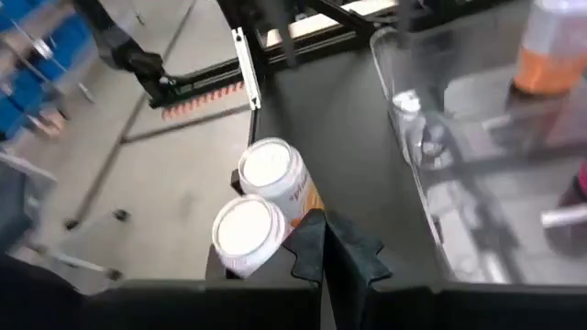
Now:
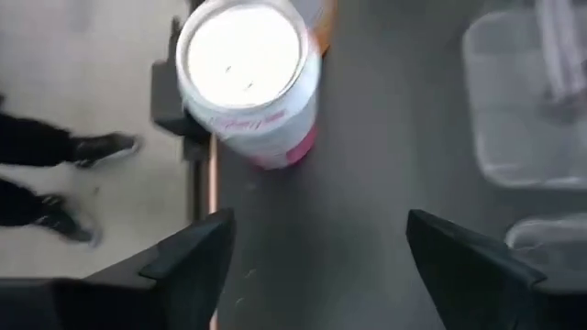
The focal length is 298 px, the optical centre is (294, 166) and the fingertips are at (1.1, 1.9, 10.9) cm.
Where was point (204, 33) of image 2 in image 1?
[226, 220]
